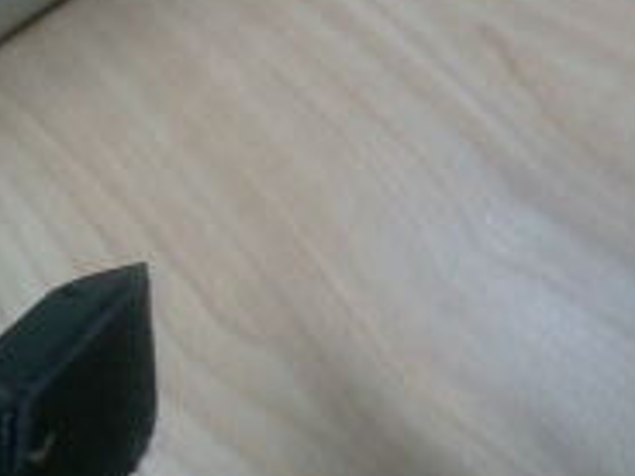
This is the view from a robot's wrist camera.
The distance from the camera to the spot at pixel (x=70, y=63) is 0.23 m.
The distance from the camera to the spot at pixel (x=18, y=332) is 0.08 m.
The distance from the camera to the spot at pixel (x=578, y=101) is 0.17 m.
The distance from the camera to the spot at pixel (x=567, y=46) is 0.18 m.
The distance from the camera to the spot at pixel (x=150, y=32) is 0.23 m.
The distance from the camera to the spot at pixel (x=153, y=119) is 0.20 m.
